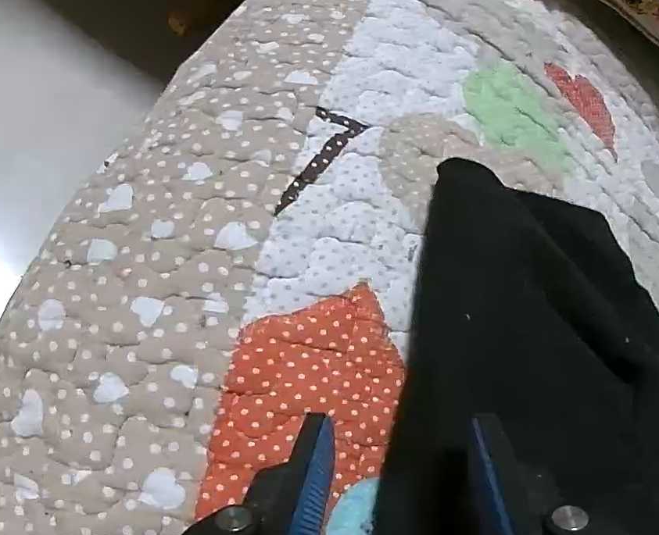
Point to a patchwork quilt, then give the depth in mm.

(x=153, y=274), 164mm

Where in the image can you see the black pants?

(x=544, y=368)

